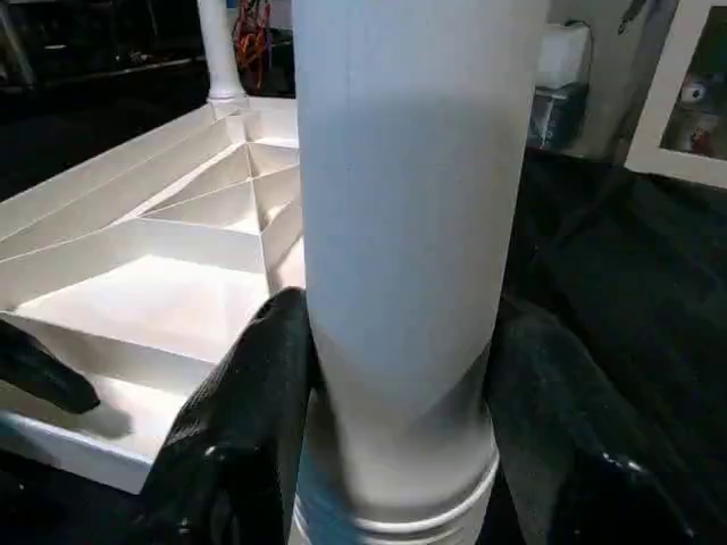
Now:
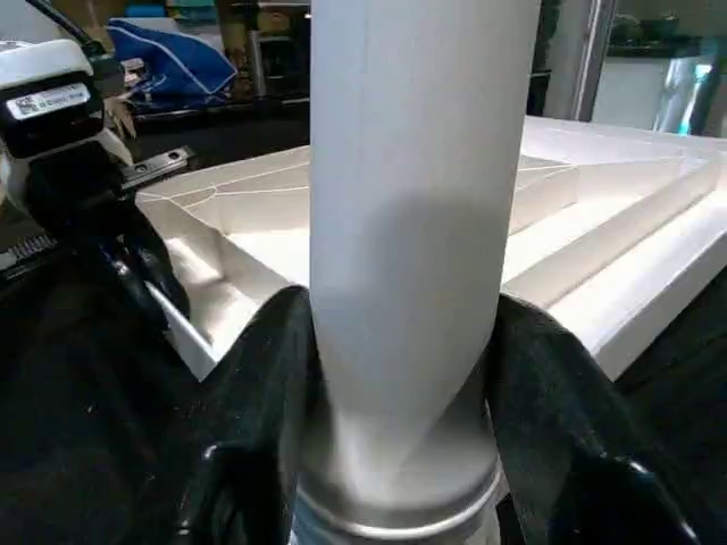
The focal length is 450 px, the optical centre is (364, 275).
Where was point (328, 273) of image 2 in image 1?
moved
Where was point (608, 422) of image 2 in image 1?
on the gripper
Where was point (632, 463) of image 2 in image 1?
on the gripper
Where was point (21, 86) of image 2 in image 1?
out of view
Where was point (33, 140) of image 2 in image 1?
out of view
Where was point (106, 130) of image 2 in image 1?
out of view
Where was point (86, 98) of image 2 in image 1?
out of view
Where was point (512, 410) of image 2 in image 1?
on the gripper
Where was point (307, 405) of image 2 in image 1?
on the gripper
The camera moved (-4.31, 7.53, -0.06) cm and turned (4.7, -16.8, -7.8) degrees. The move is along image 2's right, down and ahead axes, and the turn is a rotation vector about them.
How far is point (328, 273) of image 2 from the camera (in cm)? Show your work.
Match in image 1: it moved, so can't triangulate
Depth by eye ≈ 8.6 cm
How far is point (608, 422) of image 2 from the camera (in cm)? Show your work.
Match in image 1: it moves with the camera, so can't triangulate
Depth by eye ≈ 6.3 cm
